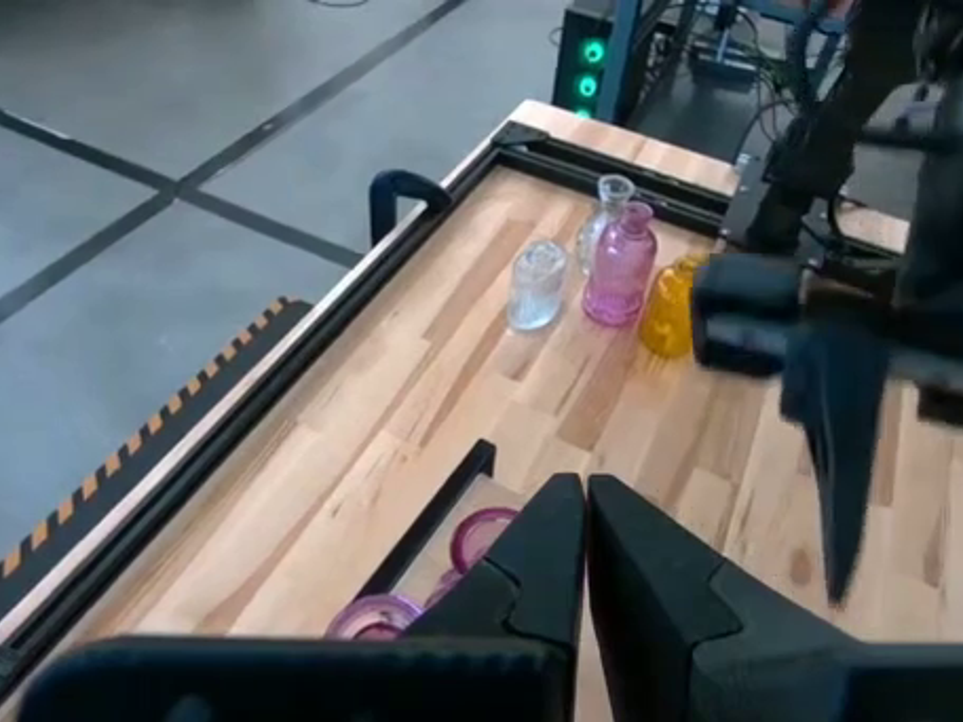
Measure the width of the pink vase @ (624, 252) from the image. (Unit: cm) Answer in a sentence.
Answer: From the image, the width of the pink vase @ (624, 252) is estimated at 5.9 cm.
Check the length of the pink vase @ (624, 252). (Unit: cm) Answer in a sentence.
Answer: In real life, the pink vase @ (624, 252) is about 12.7 cm long.
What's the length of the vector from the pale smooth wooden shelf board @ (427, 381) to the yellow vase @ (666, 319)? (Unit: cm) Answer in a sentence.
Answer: The vector from the pale smooth wooden shelf board @ (427, 381) to the yellow vase @ (666, 319) has a length of 24.3 cm.
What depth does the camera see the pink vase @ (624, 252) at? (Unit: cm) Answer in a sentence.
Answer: The pink vase @ (624, 252) appears at a camera distance of 67.2 cm.
